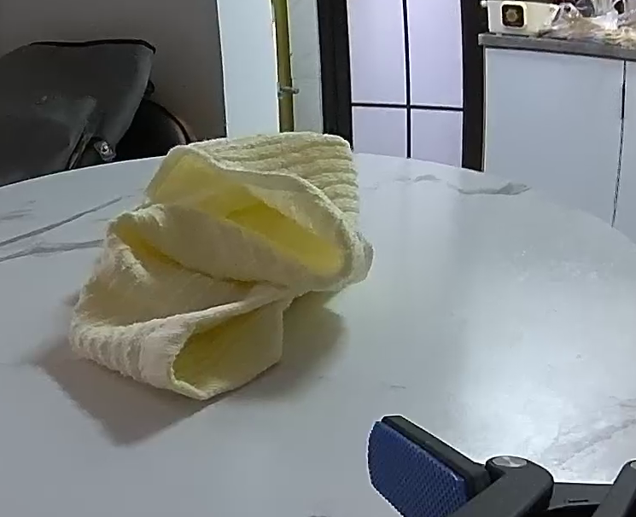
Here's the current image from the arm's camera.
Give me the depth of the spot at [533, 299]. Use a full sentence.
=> The distance between the lens and the spot at [533, 299] is 31.7cm.
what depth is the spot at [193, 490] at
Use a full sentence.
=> The distance from the camera to the spot at [193, 490] comes out to 18.4cm.
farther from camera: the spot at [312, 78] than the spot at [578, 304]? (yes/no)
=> yes
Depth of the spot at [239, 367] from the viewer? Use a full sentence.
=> Relative to the camera, the spot at [239, 367] sits at a depth of 24.4cm.
